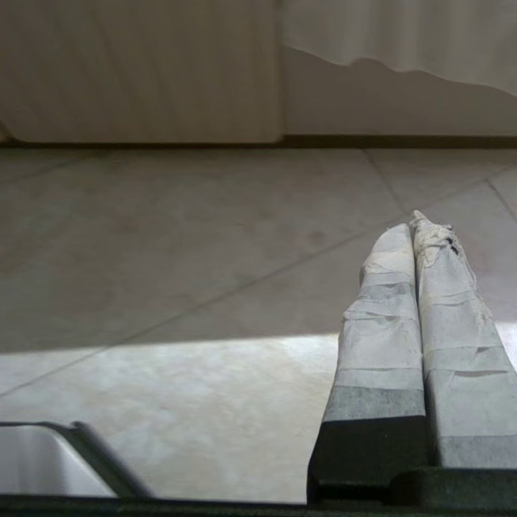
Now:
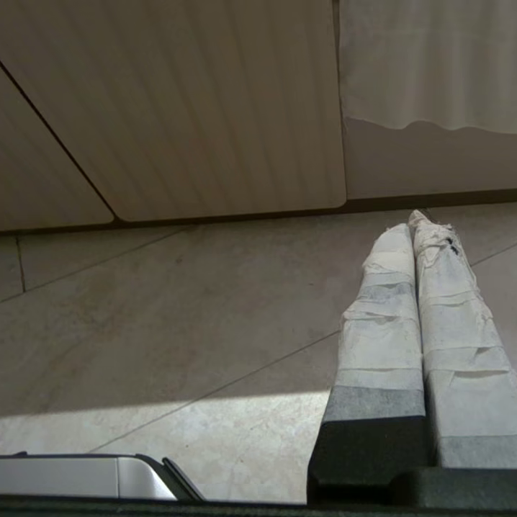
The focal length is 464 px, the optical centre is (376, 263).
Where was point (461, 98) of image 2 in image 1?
[412, 36]
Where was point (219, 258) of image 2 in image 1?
[137, 191]
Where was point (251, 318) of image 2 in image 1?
[174, 259]
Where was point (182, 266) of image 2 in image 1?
[94, 197]
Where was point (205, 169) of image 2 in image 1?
[118, 90]
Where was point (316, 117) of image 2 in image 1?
[249, 41]
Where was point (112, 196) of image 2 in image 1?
[2, 111]
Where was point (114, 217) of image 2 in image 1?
[7, 137]
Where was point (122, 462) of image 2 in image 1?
[25, 430]
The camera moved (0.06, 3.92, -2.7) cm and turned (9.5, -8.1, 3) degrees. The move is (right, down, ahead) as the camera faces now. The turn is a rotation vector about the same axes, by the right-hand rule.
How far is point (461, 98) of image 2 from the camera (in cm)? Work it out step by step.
Same point in image 1: (412, 36)
Lens distortion: small
Corrected for the turn = (412, 36) rotated by (-9.5, 8.1, -3) degrees = (465, 119)
Disparity in y = 119 − 98 = 21 px
Pixels from centre = 119 − 263 = -144 px
Depth = (focal length × move down − pixels from centre × move ahead) / disparity = (464 × 3.92 − (-144) × (-2.7)) / 21 = (1818.88 − 388.8) / 21 = 1430.08 / 21 = 68.1 cm
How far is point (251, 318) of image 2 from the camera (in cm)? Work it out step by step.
Same point in image 1: (174, 259)
Lens distortion: small
Corrected for the turn = (174, 259) rotated by (-9.5, 8.1, -3) degrees = (248, 344)
Disparity in y = 344 − 318 = 26 px
Pixels from centre = 344 − 263 = 81 px
Depth = (focal length × move down − pixels from centre × move ahead) / disparity = (464 × 3.92 − 81 × (-2.7)) / 26 = (1818.88 − (-218.7)) / 26 = 2037.58 / 26 = 78.4 cm
